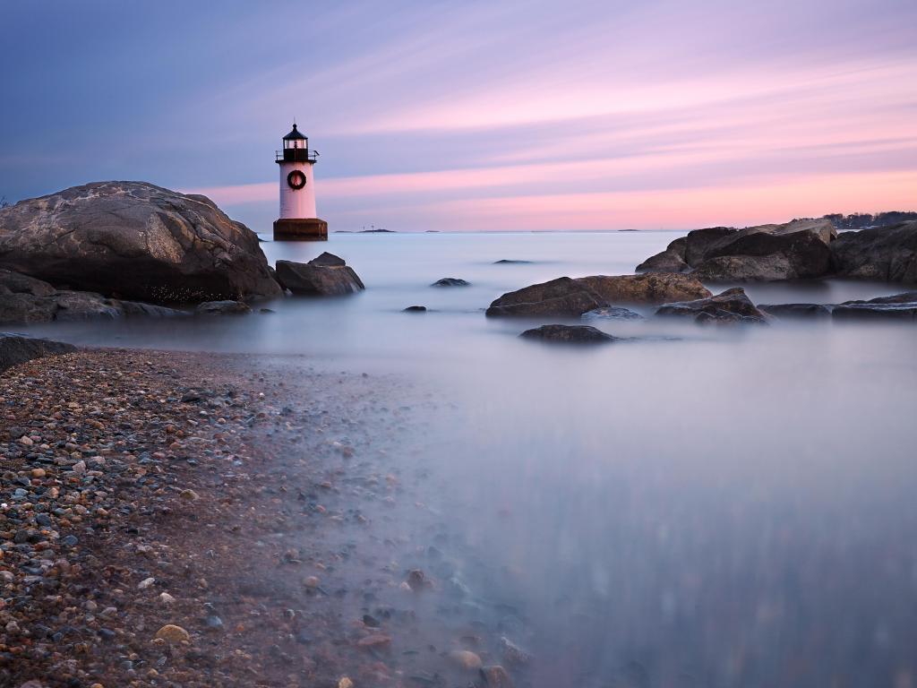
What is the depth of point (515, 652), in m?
2.44
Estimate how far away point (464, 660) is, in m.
2.39
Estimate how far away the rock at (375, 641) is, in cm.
243.6
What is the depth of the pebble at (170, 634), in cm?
230.1
